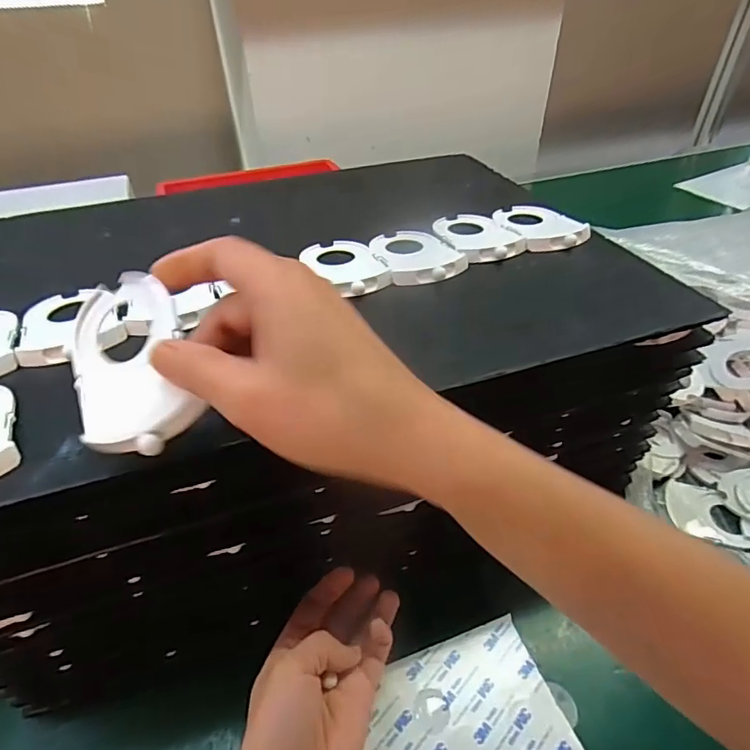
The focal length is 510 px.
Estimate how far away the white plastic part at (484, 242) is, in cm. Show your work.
Edge pixels: (432, 224), (525, 250)
Real span ~ 7.7 cm
Span in pixels = sqrt((525 - 432)**2 + (250 - 224)**2) = 97 px
Distance = focal length * real span / span in pixels = 510 * 7.7 / 97 = 40.5 cm
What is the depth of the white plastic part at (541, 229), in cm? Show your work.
Edge pixels: (499, 225), (589, 225)
Real span ~ 7.4 cm
Span in pixels = 589 - 499 = 90 px
Distance = focal length * real span / span in pixels = 510 * 7.4 / 90 = 41.9 cm
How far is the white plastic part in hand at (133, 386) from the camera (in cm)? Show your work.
Edge pixels: (139, 271), (139, 454)
Real span ~ 8.3 cm
Span in pixels = 454 - 271 = 183 px
Distance = focal length * real span / span in pixels = 510 * 8.3 / 183 = 23.1 cm
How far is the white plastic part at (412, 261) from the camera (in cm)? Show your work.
Edge pixels: (369, 243), (468, 265)
Real span ~ 7.6 cm
Span in pixels = sqrt((468 - 369)**2 + (265 - 243)**2) = 101 px
Distance = focal length * real span / span in pixels = 510 * 7.6 / 101 = 38.4 cm
